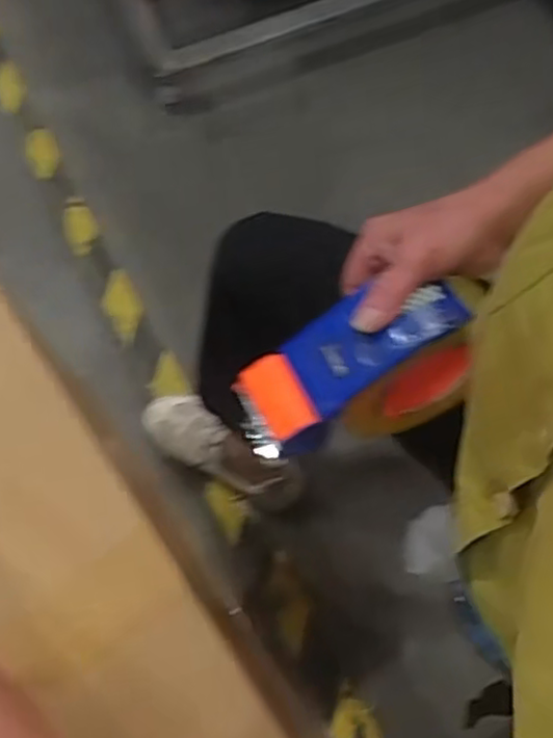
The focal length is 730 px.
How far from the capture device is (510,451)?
0.342 metres

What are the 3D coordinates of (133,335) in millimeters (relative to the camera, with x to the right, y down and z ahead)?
(-211, -50, 1071)

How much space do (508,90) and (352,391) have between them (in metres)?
0.943

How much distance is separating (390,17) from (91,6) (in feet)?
1.901

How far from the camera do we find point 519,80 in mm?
1172

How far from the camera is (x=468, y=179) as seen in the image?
1.226m

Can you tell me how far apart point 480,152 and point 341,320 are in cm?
88.6

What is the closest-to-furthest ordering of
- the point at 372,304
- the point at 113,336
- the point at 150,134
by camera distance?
the point at 372,304
the point at 113,336
the point at 150,134

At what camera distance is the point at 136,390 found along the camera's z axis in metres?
1.012

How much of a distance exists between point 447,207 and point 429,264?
43 millimetres

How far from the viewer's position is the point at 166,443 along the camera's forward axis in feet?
3.128

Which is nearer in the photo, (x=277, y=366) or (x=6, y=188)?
(x=277, y=366)

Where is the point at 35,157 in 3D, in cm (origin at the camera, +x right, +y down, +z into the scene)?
(-38.1, -33.5, 113.7)

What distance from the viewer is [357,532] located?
905 mm

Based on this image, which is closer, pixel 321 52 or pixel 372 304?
pixel 372 304

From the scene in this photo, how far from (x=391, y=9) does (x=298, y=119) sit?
0.934 feet

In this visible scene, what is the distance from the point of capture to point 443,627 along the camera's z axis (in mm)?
873

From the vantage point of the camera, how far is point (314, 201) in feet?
4.012

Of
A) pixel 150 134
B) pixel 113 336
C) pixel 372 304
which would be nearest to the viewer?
pixel 372 304

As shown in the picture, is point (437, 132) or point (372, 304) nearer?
point (372, 304)

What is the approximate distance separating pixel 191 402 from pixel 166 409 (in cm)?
3.5

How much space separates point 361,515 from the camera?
2.959 ft

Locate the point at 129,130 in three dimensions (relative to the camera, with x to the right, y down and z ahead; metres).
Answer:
(-0.241, -0.392, 1.174)
